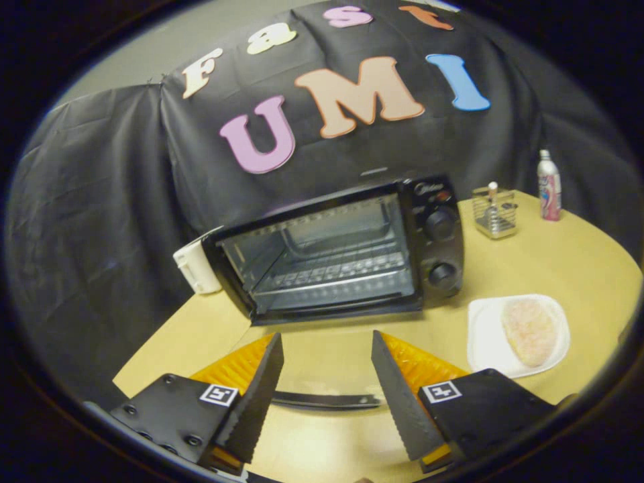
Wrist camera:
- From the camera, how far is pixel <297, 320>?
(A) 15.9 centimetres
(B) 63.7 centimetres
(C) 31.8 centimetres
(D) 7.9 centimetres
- C
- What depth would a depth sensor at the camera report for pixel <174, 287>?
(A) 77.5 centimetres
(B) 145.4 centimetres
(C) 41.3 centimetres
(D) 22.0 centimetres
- A
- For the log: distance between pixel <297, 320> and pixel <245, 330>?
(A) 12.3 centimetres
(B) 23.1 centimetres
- A
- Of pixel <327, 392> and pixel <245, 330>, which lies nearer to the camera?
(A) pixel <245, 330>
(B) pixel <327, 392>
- B
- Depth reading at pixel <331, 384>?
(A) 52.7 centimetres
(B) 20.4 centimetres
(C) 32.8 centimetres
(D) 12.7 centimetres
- B
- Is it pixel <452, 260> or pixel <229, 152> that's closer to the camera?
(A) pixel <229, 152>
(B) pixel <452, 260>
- B
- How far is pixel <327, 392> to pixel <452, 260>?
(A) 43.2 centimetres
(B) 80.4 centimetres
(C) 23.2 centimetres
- C
